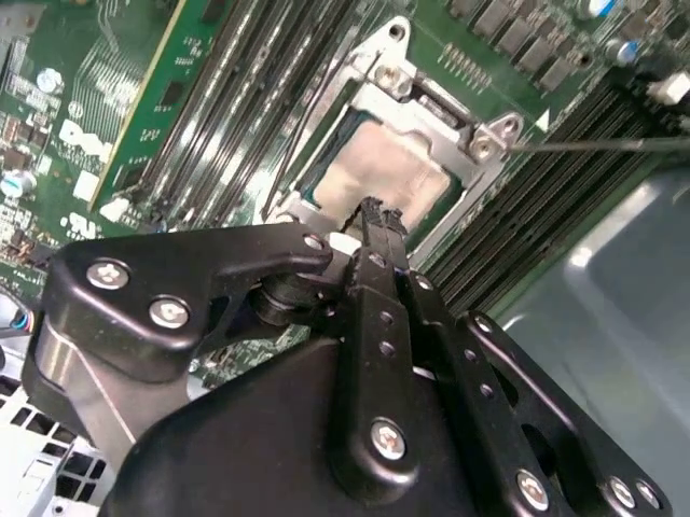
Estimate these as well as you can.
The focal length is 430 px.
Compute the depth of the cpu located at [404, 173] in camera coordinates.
approximately 6.5 inches
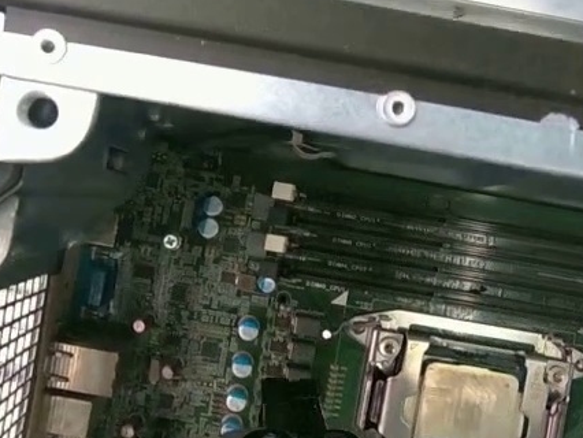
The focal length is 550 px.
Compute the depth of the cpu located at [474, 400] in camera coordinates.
approximately 8.9 inches
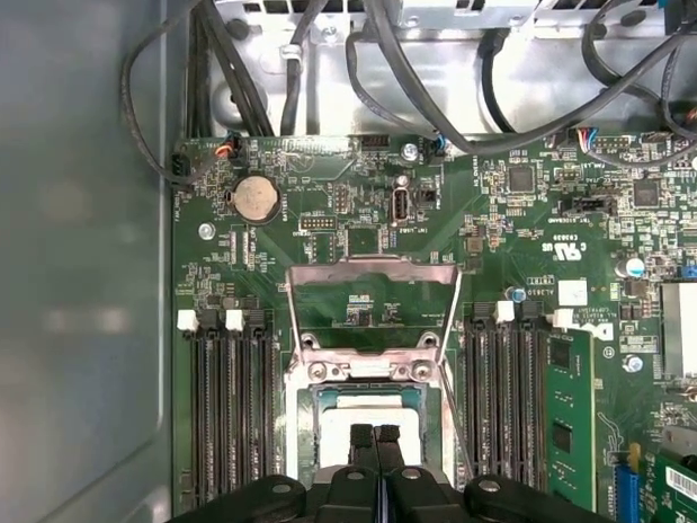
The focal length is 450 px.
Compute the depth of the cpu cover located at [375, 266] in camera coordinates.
approximately 7.9 inches
